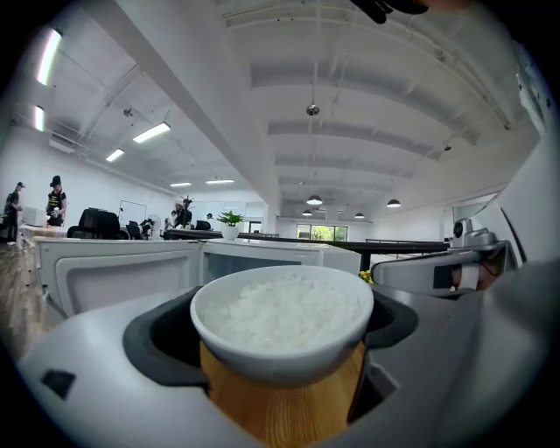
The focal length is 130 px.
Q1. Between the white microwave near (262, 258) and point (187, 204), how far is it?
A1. ~3.07 metres

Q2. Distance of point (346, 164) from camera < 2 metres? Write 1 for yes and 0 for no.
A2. 0

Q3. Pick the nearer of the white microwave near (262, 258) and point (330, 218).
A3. The white microwave near (262, 258)

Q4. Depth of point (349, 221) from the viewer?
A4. ~5.94 metres

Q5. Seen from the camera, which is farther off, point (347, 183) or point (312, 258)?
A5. Point (347, 183)

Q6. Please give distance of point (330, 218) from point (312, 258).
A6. ~6.00 metres

